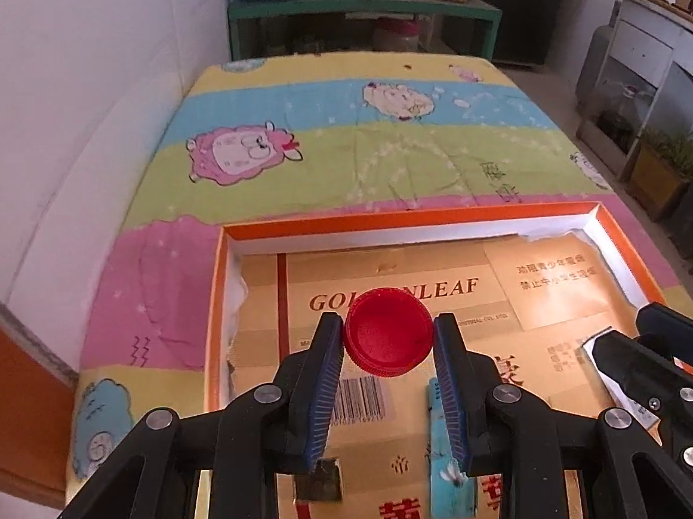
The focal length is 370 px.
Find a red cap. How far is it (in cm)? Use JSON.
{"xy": [389, 329], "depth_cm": 12.2}
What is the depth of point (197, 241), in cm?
25.4
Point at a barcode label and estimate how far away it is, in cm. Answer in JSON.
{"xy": [359, 402], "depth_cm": 18.4}
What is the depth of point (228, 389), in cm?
17.7
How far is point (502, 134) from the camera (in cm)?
41.2
